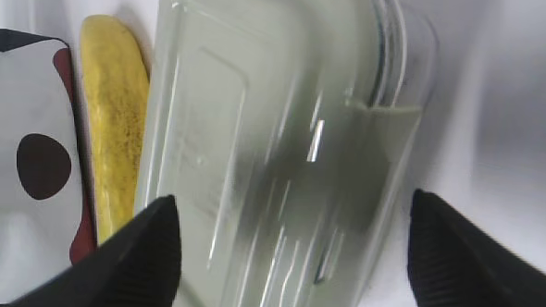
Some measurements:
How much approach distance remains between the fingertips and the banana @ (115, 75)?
It's 17.2 centimetres.
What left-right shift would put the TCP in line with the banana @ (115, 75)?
10.6 centimetres left to line up with the banana @ (115, 75).
